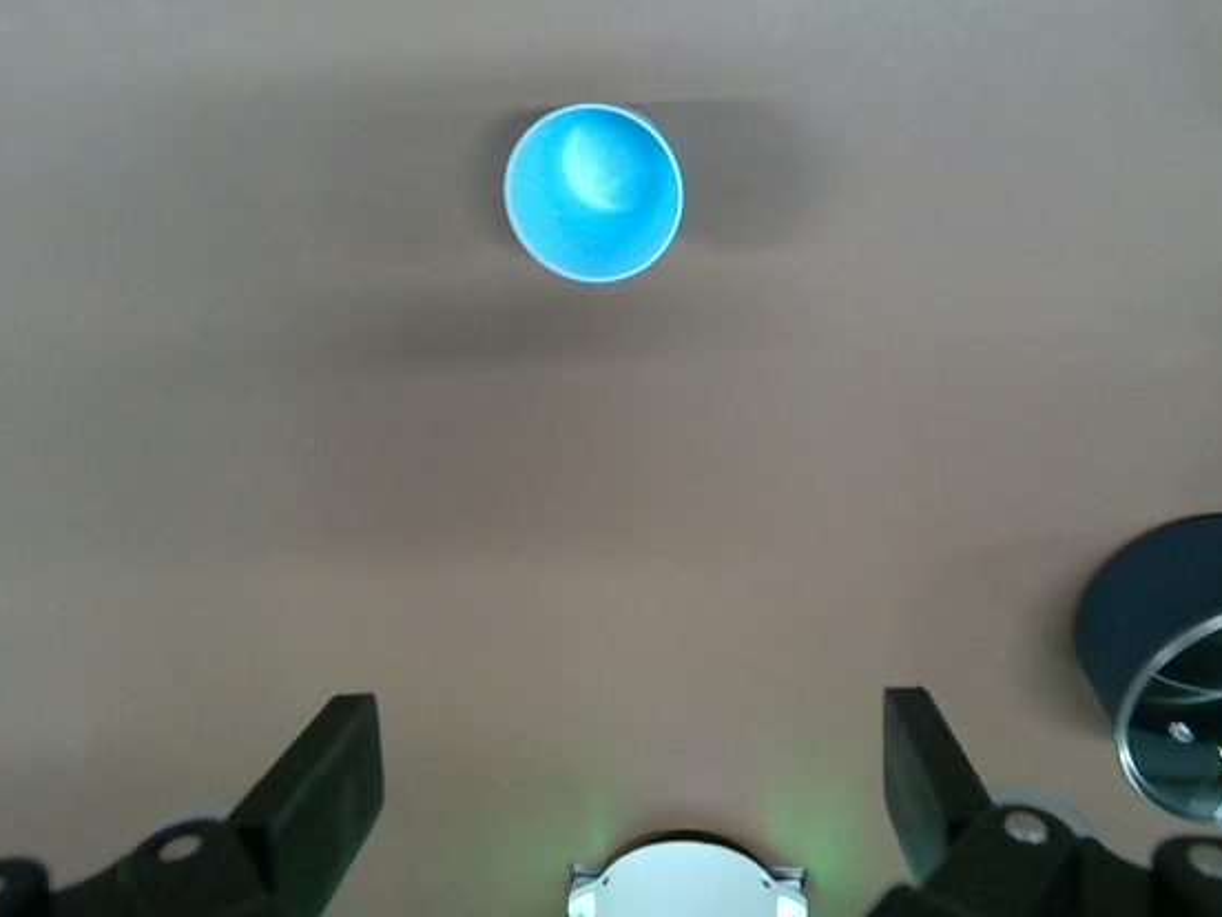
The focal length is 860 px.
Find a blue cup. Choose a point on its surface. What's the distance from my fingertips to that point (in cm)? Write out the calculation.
Where the fingertips would meet: pixel (635, 700), depth ≈ 16.4 cm
Blue cup: pixel (596, 193), depth ≈ 45.1 cm
Ahead = object depth − fingertip depth = 45.1 − 16.4 = 28.7 cm
Right of the fingertips ≈ -3.9 cm
Down from the fingertips ≈ -16.2 cm
Total distance = √(ahead² + right² + down²) = √(28.7² + (-3.9)² + (-16.2)²) = 33.2 cm
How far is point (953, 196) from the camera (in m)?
0.45
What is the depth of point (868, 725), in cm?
60.8
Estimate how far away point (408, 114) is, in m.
0.44
